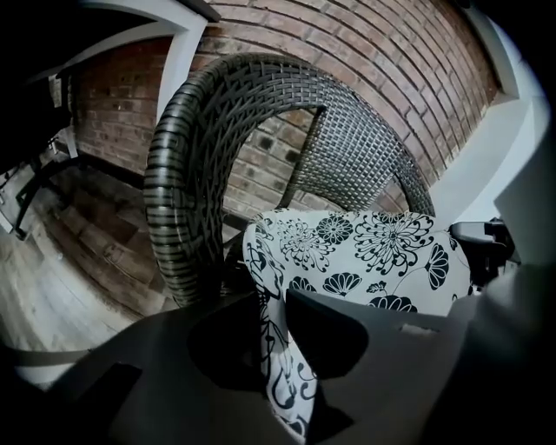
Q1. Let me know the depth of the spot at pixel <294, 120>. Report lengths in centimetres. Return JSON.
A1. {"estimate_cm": 31.9}

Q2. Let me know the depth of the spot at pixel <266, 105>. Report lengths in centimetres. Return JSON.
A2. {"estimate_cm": 11.8}

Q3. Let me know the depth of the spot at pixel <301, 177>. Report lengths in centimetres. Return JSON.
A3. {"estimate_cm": 26.4}

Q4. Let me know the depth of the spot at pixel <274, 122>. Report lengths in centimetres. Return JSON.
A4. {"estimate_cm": 32.9}

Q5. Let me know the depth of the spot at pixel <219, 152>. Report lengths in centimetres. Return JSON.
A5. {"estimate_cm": 8.1}

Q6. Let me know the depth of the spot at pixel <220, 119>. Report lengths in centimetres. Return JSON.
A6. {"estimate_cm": 6.9}

